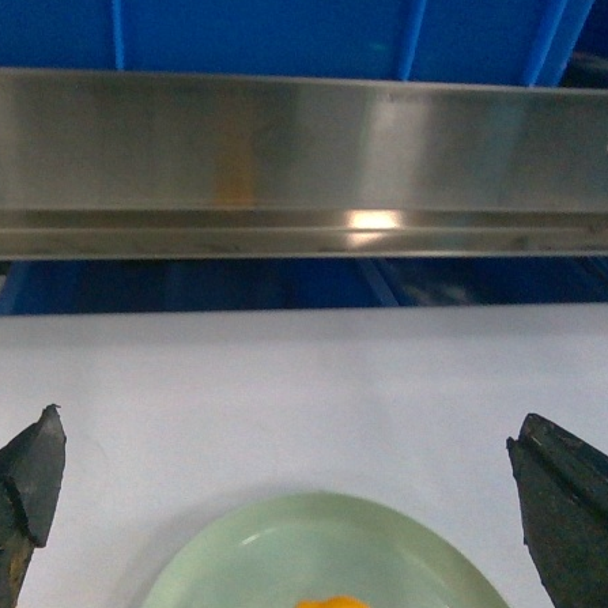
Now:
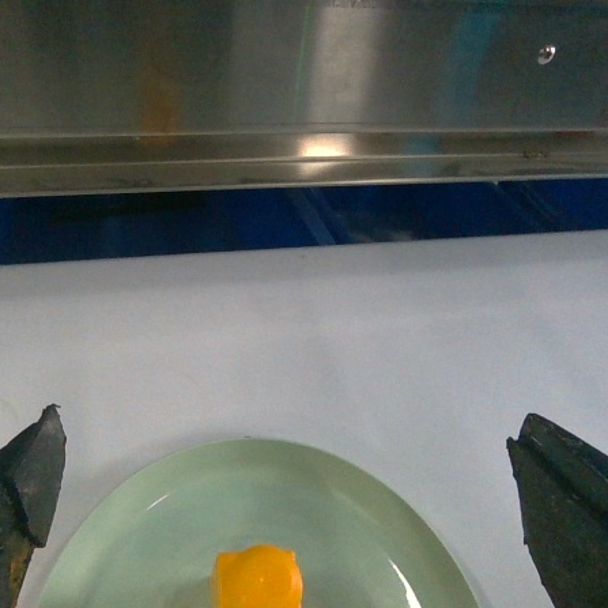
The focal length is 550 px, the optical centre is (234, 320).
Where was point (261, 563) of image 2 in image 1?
out of view
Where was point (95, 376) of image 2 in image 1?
[177, 423]
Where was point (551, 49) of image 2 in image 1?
out of view
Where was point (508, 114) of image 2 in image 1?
[576, 196]
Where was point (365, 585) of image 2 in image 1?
out of view
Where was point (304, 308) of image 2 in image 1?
[370, 367]
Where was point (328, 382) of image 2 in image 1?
[394, 442]
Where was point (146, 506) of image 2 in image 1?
[224, 551]
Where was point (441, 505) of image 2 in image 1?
[506, 571]
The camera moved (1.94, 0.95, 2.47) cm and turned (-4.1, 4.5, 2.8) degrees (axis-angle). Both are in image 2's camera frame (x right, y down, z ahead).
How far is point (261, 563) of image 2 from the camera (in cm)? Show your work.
Same point in image 1: out of view, so can't triangulate
Depth ~ 19.3 cm
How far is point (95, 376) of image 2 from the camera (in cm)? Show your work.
Same point in image 1: (177, 423)
Lens distortion: small
Without the rotation = (177, 423) rotated by (4.1, -4.5, -2.8) degrees = (138, 387)
Disparity in x = 138 - 95 = 43 px
Pixels from centre = 138 - 234 = -96 px
Depth = (focal length * move right - pixels from centre * move ahead) / disparity = (550 * 1.94 - (-96) * 2.47) / 43 = (1067 - (-237.12)) / 43 = 1304.12 / 43 = 30.3 cm
